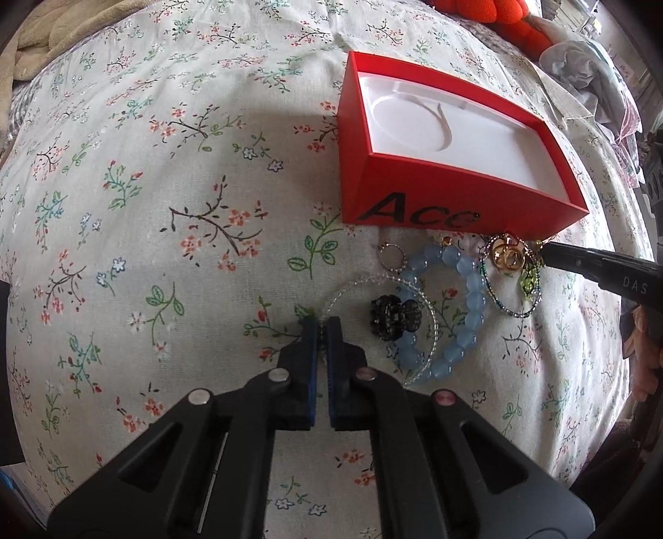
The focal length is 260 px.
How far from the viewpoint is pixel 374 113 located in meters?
0.124

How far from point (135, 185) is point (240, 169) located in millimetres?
72

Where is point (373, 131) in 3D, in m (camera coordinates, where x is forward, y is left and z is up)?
(0.118, -0.028, 0.068)

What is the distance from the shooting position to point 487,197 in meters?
0.105

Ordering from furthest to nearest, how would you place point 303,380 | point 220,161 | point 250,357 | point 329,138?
1. point 329,138
2. point 220,161
3. point 250,357
4. point 303,380

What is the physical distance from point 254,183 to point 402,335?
11.8cm

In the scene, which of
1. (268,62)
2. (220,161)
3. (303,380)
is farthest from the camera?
(268,62)

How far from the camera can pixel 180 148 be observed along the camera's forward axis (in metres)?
0.138

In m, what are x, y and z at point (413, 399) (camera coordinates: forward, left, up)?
(0.072, -0.031, -0.046)

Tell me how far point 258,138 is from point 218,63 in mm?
146

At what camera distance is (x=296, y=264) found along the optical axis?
130 mm

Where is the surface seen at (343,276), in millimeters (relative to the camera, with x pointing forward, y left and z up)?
(133, -12, -8)

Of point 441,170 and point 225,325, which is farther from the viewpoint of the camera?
point 225,325

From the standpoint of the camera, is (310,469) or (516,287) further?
(516,287)

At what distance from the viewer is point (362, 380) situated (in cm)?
7.5

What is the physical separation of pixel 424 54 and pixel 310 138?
279 millimetres

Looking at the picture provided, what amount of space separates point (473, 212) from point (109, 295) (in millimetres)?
207

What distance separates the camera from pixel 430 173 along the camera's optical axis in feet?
0.307

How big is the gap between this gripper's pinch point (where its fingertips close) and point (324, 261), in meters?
0.035

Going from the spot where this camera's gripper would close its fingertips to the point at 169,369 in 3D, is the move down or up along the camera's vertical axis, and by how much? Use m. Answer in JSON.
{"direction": "down", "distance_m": 0.020}

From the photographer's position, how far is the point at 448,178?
0.311 ft

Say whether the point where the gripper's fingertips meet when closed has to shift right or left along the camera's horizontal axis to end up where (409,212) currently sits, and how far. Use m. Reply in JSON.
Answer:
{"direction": "right", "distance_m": 0.046}

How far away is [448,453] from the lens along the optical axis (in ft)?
0.152

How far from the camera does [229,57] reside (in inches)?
7.74

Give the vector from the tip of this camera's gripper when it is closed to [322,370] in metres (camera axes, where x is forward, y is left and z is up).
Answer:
(-0.014, -0.001, -0.018)

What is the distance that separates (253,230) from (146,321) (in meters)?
0.076

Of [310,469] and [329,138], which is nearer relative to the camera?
[310,469]
